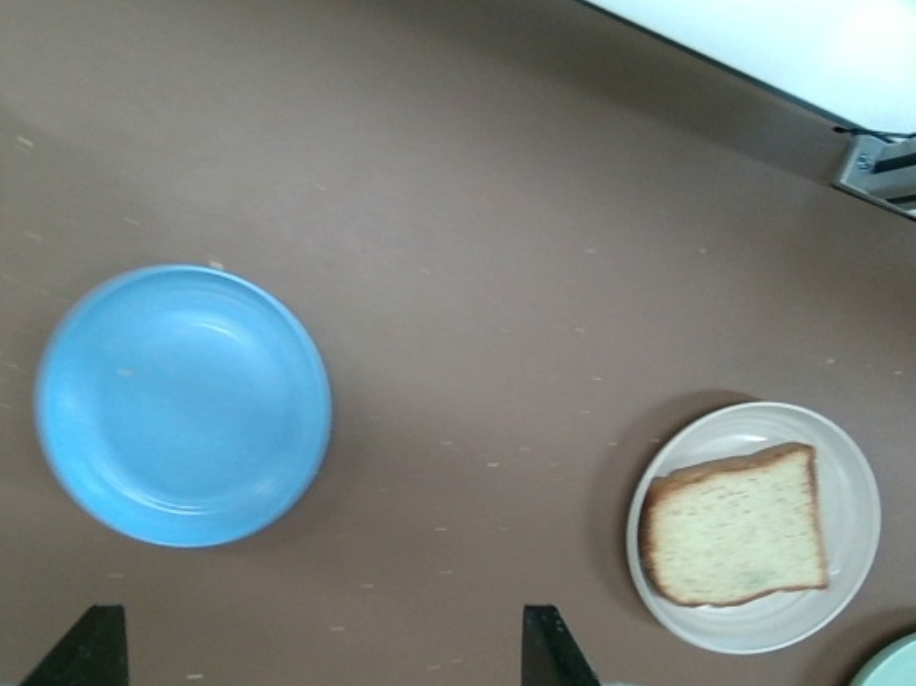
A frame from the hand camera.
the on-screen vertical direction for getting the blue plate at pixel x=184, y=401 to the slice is down
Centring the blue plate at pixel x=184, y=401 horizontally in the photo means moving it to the right.
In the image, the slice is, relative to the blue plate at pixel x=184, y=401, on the right.
